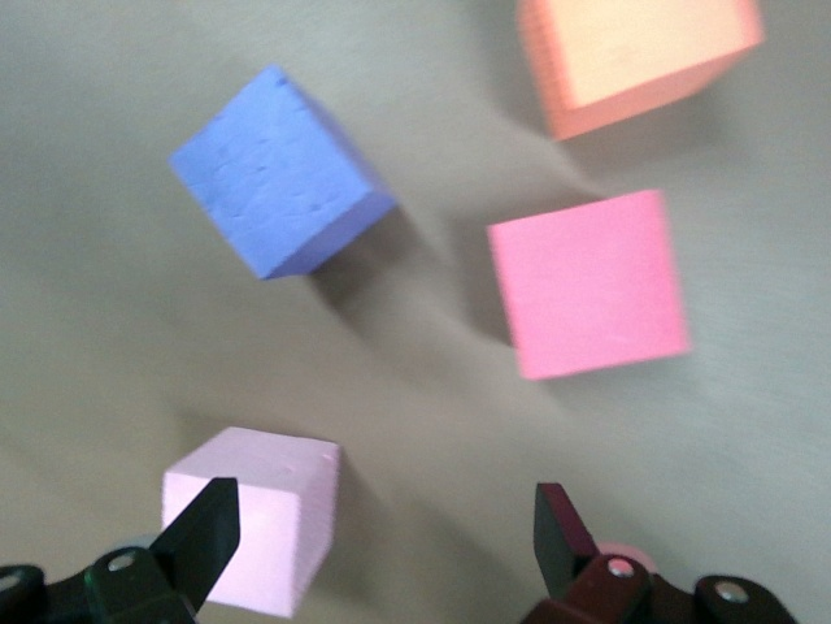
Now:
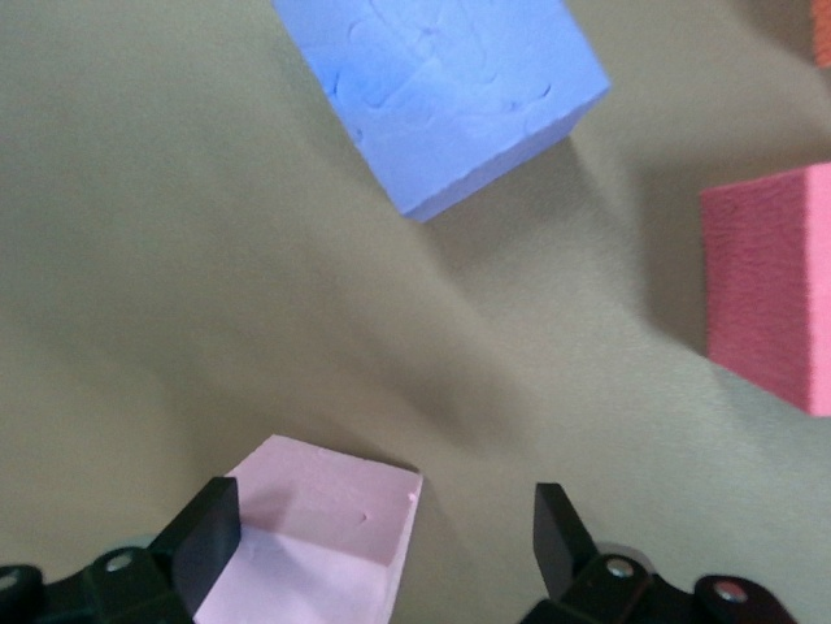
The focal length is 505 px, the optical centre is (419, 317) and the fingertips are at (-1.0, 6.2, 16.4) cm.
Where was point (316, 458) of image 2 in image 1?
[259, 438]
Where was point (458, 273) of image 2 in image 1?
[337, 305]
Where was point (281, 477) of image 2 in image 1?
[232, 451]
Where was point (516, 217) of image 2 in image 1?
[372, 262]
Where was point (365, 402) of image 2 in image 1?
[289, 398]
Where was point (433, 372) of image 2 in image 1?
[331, 375]
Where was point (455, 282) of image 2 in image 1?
[335, 312]
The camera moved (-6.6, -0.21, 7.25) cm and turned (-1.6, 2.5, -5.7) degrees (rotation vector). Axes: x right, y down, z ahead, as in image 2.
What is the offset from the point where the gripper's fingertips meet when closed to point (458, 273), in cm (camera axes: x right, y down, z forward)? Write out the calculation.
In image 1: (337, 305)
Lens distortion: small
Corrected for the turn = (337, 305) rotated by (1.6, -2.5, 5.7) degrees = (316, 281)
Disparity in x = 316 − 458 = -142 px
Pixels from centre = 316 − 419 = -103 px
Depth = (focal length × move right − pixels from centre × move ahead) ÷ disparity = (505 × (-6.6) − (-103) × 7.25) ÷ (-142) = (-3333 − (-746.75)) ÷ (-142) = -2586.25 ÷ (-142) = 18.2 cm
Right of the camera = (x − centre x) × depth ÷ focal length = (458 − 419) × 18.2 ÷ 505 = 1.4 cm
Down from the camera = (y − centre y) × depth ÷ focal length = (273 − 317) × 18.2 ÷ 505 = -1.6 cm
Offset = (right, down, depth) − fingertips = (1.4, -1.6, 18.2) − (-1.0, 6.2, 16.4) = (2.4, -7.8, 1.8) cm
If I closed now, would that point be between the fingertips? no
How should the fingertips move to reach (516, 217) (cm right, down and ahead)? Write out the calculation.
In image 1: (372, 262)
Lens distortion: small
Corrected for the turn = (372, 262) rotated by (1.6, -2.5, 5.7) degrees = (356, 242)
Disparity in x = 356 − 516 = -160 px
Pixels from centre = 356 − 419 = -63 px
Depth = (focal length × move right − pixels from centre × move ahead) ÷ disparity = (505 × (-6.6) − (-63) × 7.25) ÷ (-160) = (-3333 − (-456.75)) ÷ (-160) = -2876.25 ÷ (-160) = 18.0 cm
Right of the camera = (x − centre x) × depth ÷ focal length = (516 − 419) × 18.0 ÷ 505 = 3.5 cm
Down from the camera = (y − centre y) × depth ÷ focal length = (217 − 317) × 18.0 ÷ 505 = -3.6 cm
Offset = (right, down, depth) − fingertips = (3.5, -3.6, 18.0) − (-1.0, 6.2, 16.4) = (4.5, -9.8, 1.6) cm
If I closed now, would that point be between the fingertips? no
